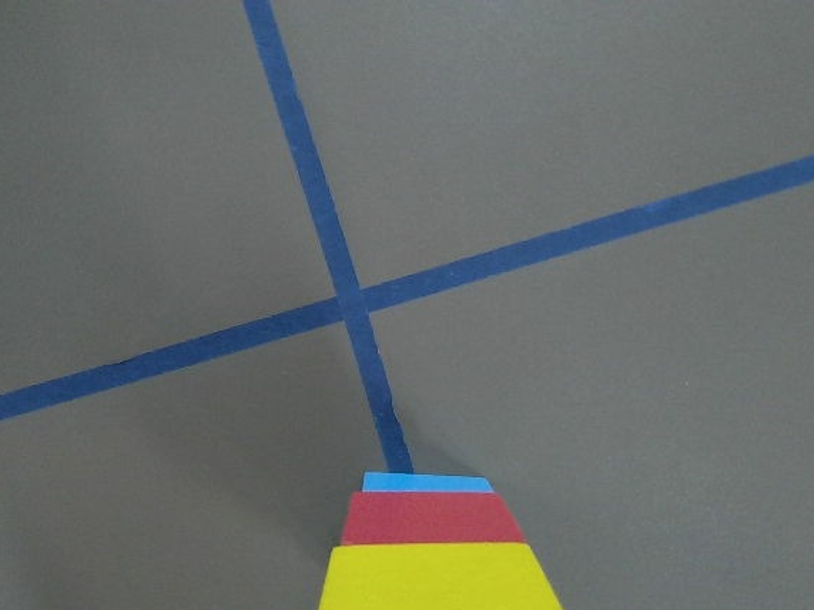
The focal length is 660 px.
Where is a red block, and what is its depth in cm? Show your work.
Location: (429, 515)
Edges: (347, 518), (515, 518)
Size in pixels = 515 - 347 = 168 px
Physical size ≈ 5.1 cm
Depth = focal length * physical size / size in pixels = 660 * 5.1 / 168 = 20.0 cm
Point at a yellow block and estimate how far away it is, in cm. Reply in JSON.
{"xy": [444, 605], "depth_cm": 14.6}
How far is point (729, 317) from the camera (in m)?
0.268
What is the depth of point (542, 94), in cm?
26.1
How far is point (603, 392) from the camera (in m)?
0.269
